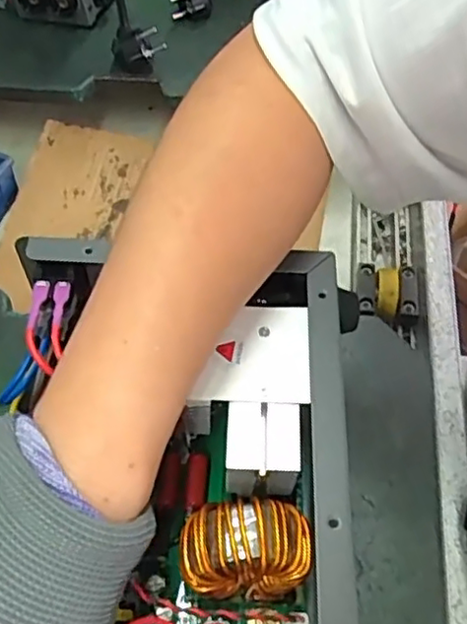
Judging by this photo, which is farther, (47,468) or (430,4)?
(430,4)

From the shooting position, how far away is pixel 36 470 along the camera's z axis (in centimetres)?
21.2

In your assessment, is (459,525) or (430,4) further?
(459,525)

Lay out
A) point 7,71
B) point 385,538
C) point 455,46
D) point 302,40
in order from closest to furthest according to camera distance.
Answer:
1. point 455,46
2. point 302,40
3. point 385,538
4. point 7,71

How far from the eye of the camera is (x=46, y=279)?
330 mm

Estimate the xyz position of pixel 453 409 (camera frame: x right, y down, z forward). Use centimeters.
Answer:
(15.7, 6.9, 45.8)

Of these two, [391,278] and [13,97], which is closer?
[391,278]

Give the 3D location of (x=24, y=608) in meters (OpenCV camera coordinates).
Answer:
(-0.063, 0.090, 0.198)

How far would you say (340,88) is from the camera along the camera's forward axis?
27.9 centimetres

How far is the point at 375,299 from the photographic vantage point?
54.9cm

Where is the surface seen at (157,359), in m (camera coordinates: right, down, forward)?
(-0.028, 0.017, 0.236)

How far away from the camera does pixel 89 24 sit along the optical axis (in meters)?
0.719

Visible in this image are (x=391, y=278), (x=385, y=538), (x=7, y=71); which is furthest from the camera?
(x=7, y=71)

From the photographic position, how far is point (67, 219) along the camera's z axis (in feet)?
2.208

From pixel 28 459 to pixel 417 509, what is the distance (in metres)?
0.290

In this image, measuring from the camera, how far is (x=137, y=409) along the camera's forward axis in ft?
0.745

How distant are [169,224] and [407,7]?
0.126 metres

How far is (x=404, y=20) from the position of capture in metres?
0.255

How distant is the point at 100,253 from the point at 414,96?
164mm

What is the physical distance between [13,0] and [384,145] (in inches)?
23.67

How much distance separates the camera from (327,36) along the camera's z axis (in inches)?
10.87

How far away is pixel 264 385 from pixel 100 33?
57.2 centimetres

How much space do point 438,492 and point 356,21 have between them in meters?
0.301
